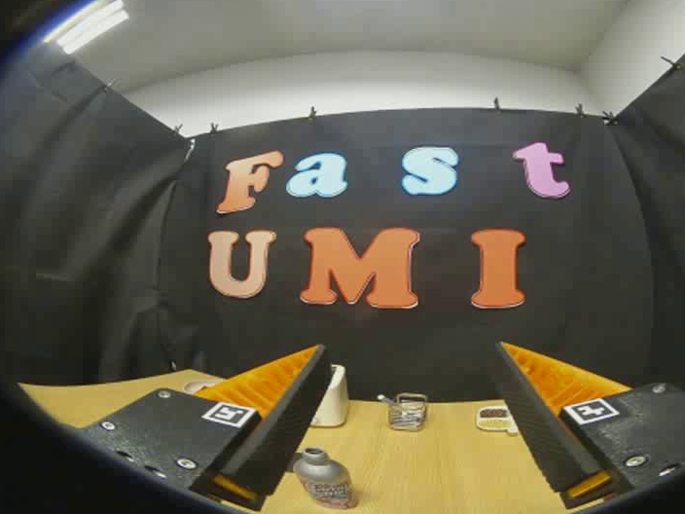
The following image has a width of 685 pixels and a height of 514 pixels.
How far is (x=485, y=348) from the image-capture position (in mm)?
753

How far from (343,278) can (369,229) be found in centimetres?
17.3

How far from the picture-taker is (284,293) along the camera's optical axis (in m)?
0.93

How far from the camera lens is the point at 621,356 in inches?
24.48

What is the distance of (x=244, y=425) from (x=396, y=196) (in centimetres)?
86.4

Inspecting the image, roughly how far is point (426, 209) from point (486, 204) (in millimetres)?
172

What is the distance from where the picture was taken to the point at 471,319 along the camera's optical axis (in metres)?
0.77

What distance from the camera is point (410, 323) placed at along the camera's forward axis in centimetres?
81.8

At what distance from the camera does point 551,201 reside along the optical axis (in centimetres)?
75.4

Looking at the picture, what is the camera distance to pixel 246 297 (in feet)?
3.19

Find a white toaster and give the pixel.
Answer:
[333,397]

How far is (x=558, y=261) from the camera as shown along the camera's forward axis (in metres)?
0.73

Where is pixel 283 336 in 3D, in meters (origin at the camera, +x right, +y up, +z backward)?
(-0.182, -0.269, -0.917)

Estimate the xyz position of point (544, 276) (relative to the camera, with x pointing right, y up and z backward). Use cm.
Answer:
(53.7, -7.0, -73.4)

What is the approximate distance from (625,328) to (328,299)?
34.92 inches

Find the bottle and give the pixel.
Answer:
(325, 479)
